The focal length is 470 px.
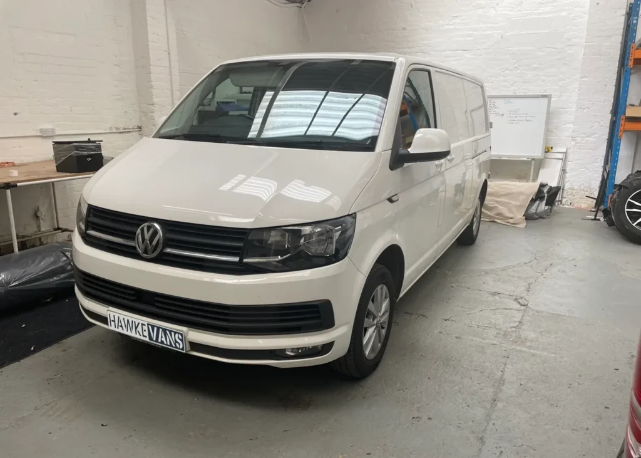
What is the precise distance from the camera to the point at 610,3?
6.35 meters

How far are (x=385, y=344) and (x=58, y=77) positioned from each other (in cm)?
413

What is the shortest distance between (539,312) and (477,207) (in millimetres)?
1756

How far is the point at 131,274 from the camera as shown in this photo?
2.10 metres

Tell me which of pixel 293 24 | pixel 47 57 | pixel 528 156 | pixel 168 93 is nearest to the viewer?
pixel 47 57

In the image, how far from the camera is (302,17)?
8578 mm

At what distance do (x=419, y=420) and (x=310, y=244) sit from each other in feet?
3.30

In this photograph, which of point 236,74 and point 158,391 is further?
point 236,74

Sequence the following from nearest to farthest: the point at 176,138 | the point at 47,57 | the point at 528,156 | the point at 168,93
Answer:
the point at 176,138 < the point at 47,57 < the point at 168,93 < the point at 528,156

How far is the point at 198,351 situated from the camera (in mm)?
2059

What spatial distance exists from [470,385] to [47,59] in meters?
4.63

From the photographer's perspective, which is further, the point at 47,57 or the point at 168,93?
the point at 168,93

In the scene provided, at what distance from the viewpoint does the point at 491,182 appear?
671 cm

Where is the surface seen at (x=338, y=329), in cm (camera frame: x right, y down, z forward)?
(8, 44, 209)

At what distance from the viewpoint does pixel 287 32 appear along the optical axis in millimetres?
8297

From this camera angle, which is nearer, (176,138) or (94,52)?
(176,138)

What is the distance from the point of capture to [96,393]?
238 cm

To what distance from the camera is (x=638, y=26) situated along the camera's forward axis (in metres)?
6.14

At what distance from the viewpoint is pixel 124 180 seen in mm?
2326

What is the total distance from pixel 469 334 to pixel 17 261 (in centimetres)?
320

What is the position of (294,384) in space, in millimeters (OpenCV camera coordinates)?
(-137, 817, 2471)

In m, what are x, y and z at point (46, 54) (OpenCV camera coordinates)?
(-2.60, -1.66, 4.46)

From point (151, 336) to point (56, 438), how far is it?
0.60m
